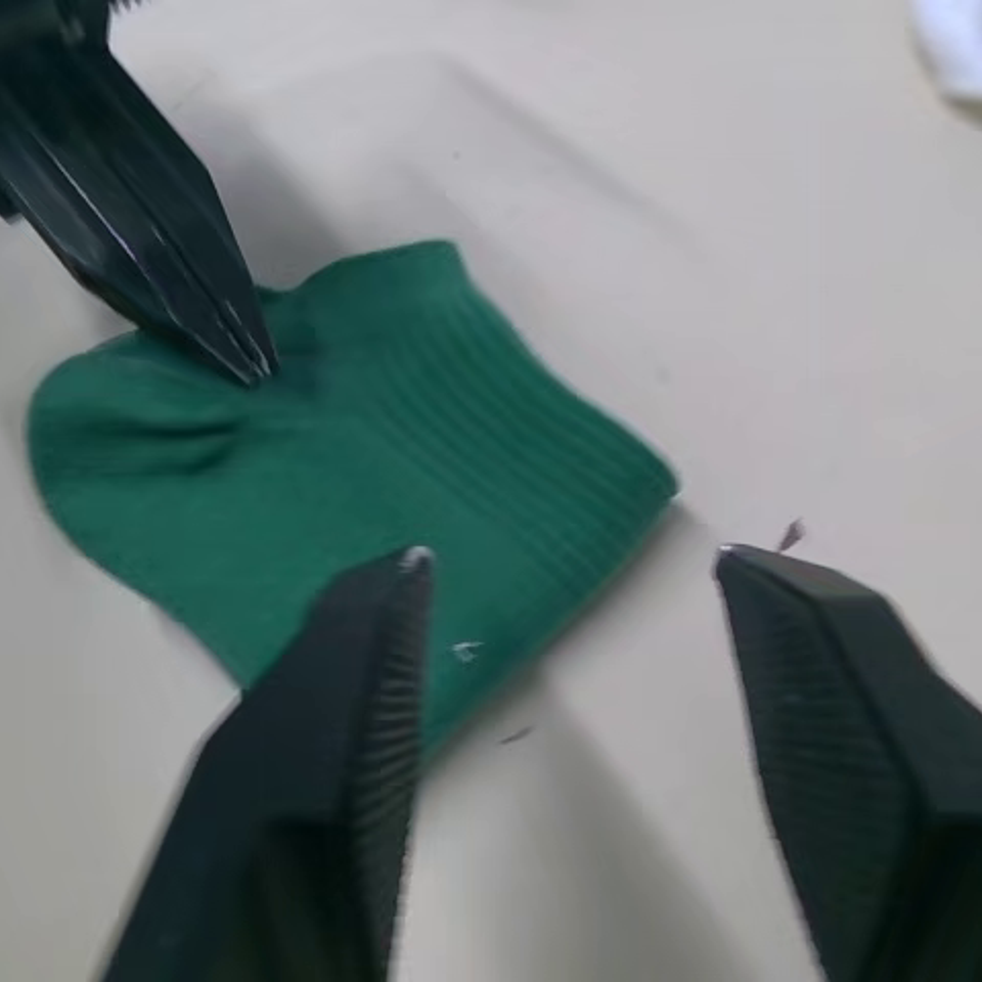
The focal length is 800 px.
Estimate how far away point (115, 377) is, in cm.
16.6
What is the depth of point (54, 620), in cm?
16.3
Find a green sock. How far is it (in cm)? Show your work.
Pixel: (410, 428)
Edge pixels: (182, 622), (498, 315)
Apparent span = sqrt((498 - 182)**2 + (622 - 315)**2) = 441 px
Physical span ~ 8.8 cm
Distance from the camera = focal length * physical span / apparent span = 800 * 8.8 / 441 = 16.0 cm
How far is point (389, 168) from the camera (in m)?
0.229
